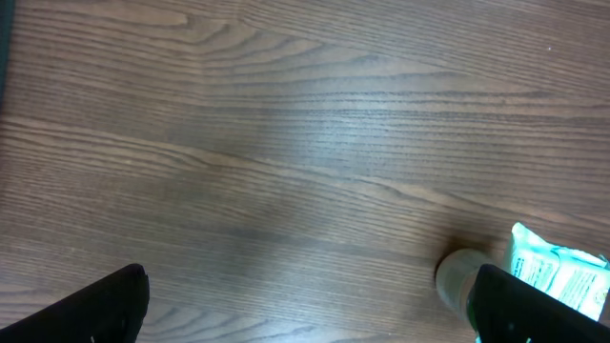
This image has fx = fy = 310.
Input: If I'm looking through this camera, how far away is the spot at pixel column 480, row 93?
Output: 31.3 centimeters
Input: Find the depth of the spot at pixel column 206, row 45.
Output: 29.2 centimeters
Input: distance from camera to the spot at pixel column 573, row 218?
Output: 33.1 centimeters
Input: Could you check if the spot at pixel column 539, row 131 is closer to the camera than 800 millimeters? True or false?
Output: true
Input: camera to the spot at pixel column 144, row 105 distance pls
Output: 29.3 centimeters
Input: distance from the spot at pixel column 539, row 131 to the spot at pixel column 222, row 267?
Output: 35.6 centimeters
